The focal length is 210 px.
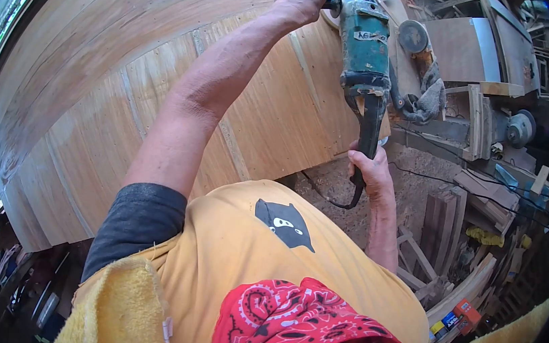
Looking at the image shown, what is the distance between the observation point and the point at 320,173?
1.449 metres

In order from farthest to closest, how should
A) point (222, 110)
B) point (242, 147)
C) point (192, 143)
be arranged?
point (242, 147) > point (222, 110) > point (192, 143)

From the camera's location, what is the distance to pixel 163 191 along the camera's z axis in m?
0.172

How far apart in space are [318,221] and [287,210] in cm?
5.1

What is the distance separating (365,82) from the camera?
0.339 metres

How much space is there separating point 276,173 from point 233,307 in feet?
1.311

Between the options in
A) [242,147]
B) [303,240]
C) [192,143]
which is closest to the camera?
[192,143]

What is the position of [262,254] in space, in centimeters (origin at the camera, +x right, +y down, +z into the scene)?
(-1.1, 8.0, 18.7)

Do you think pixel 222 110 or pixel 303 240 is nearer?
pixel 303 240

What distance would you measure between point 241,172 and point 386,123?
40.4 centimetres

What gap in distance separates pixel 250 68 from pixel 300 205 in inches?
8.93

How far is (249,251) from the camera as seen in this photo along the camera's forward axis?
0.187 meters

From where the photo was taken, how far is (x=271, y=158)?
49.0 cm

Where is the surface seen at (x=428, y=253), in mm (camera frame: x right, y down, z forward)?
(1658, 902, 1639)

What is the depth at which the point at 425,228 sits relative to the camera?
66.64 inches

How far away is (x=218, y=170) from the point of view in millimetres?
484

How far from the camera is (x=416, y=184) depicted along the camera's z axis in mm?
1531

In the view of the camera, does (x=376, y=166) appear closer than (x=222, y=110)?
No

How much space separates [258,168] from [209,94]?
0.278m

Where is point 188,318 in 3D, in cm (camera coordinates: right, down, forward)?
(-6.2, 11.0, 11.5)

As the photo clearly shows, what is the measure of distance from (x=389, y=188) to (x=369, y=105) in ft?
0.562

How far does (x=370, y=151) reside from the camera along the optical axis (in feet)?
1.264
